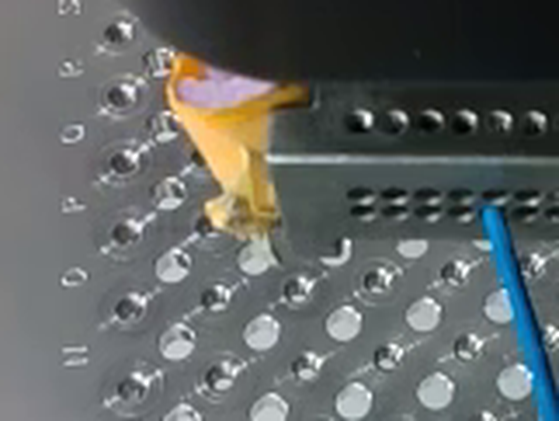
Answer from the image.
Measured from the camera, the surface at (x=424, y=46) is 3.4 inches away.
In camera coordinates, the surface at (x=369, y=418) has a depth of 9.8 inches.
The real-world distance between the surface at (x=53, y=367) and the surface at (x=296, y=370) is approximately 2.2 inches.
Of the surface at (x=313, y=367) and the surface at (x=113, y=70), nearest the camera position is the surface at (x=313, y=367).
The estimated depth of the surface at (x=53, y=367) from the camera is 10.1 inches.
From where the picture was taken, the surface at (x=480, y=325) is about 10.1 inches away.
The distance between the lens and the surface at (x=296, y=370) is 10.1 inches.
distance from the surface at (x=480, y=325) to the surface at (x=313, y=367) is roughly 1.7 inches
